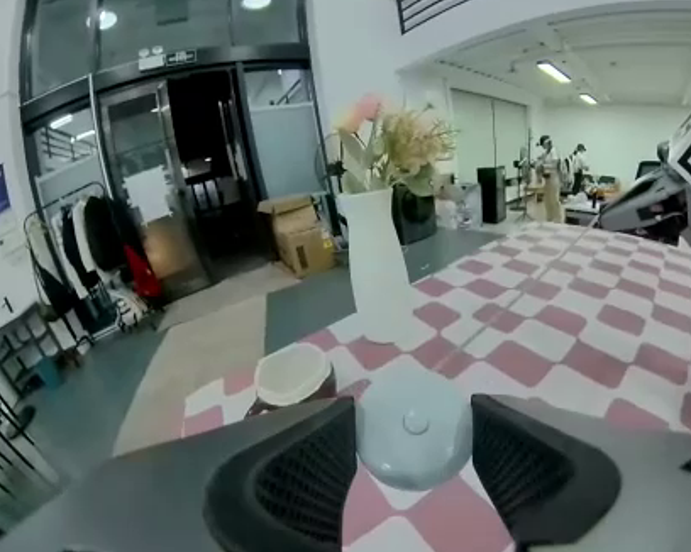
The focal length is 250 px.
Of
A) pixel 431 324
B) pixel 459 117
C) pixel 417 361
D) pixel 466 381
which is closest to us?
pixel 466 381

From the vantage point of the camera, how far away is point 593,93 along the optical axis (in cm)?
277.3

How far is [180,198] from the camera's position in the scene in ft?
8.473

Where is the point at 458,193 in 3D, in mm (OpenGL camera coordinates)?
(1617, 1236, -3400)

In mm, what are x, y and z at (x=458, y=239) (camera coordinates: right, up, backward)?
(1335, 447, -2835)

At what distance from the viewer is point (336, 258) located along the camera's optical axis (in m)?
2.733

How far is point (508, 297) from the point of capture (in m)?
0.410

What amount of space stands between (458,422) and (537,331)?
0.342m

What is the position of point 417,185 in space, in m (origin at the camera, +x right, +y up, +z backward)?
(0.085, 0.112, -0.293)

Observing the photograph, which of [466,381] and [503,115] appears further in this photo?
[503,115]

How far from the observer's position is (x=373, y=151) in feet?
0.900

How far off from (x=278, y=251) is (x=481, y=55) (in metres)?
3.814

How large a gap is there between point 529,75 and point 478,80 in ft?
2.937

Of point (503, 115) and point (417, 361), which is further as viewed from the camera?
point (503, 115)

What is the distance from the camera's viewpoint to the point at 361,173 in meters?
0.304

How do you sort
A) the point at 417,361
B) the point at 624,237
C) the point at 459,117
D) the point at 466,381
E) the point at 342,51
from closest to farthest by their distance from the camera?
the point at 466,381 < the point at 417,361 < the point at 624,237 < the point at 342,51 < the point at 459,117

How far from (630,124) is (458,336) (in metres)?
6.179

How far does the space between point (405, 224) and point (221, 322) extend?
83.97 inches

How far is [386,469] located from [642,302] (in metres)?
0.533

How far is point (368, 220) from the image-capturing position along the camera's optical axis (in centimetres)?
32.6

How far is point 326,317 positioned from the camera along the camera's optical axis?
6.160 ft

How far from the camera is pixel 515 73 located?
292.8 centimetres
